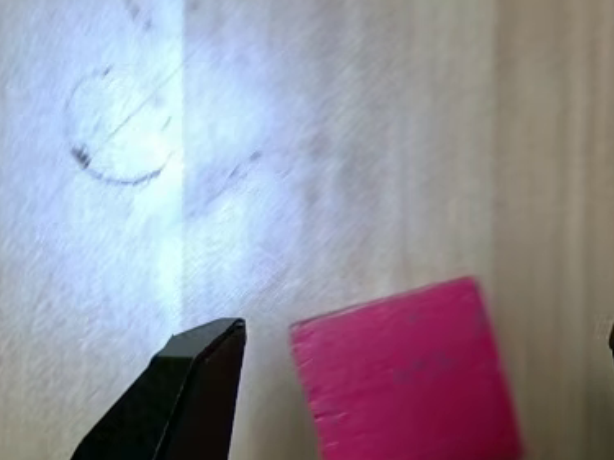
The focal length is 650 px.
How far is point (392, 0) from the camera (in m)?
0.169
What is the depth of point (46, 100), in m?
0.162
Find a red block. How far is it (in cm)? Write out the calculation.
Location: (403, 382)
Endpoints: (315, 420), (499, 368)
Apparent size = √((499 - 315)² + (420 - 368)²) = 191 px
Real size ≈ 4.9 cm
Depth = focal length · real size / apparent size = 650 · 4.9 / 191 = 16.7 cm
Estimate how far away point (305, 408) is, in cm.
16.4
